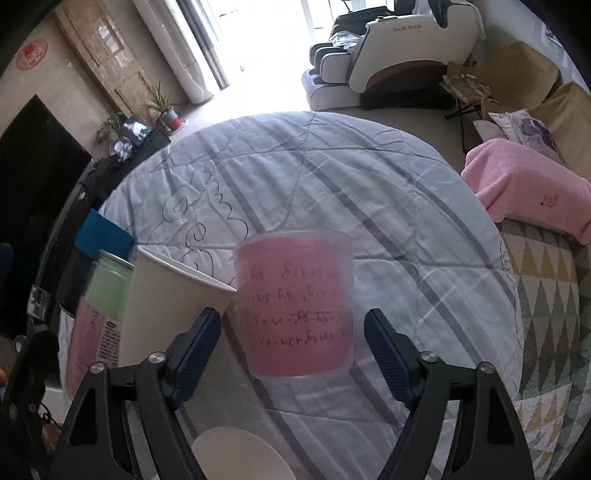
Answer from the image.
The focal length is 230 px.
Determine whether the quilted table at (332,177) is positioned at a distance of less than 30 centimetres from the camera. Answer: Yep.
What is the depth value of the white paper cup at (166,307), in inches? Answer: About 4.2 inches.
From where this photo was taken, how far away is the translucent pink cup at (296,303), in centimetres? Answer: About 9.6 centimetres.
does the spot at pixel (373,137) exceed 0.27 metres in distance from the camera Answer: Nope.
